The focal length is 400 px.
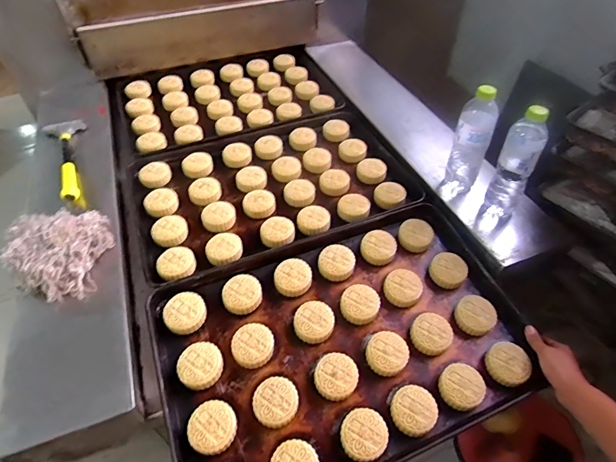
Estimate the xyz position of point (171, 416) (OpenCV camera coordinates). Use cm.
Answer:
(-20.1, 27.4, 60.8)

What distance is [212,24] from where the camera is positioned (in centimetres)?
121.0

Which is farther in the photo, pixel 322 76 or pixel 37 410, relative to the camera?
pixel 322 76

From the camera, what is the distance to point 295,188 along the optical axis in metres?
0.896

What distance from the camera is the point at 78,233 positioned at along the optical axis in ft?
2.441

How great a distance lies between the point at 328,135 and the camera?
3.484 feet

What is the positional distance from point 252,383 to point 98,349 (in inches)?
9.92

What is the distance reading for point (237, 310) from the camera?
0.708 meters

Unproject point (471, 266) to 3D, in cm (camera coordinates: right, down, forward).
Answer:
(31.7, 6.9, 77.5)

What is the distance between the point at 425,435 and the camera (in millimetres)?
604

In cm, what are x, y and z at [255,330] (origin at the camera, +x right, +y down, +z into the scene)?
(-8.8, 16.5, 67.9)

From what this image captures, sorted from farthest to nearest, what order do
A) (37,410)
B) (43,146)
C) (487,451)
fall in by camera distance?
1. (43,146)
2. (487,451)
3. (37,410)

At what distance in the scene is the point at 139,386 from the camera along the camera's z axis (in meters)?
0.632

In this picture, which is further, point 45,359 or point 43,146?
point 43,146

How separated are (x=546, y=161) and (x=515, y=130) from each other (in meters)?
0.265

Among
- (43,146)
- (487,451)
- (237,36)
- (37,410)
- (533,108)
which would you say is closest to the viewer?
(37,410)

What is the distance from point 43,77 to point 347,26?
3.164ft

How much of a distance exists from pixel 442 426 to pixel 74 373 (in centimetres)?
56.5

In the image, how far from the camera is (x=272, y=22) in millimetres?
1259

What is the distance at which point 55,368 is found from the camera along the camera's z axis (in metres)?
0.628

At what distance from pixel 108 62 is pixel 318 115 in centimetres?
62.2

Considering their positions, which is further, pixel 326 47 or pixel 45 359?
pixel 326 47

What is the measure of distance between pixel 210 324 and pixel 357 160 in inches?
21.19
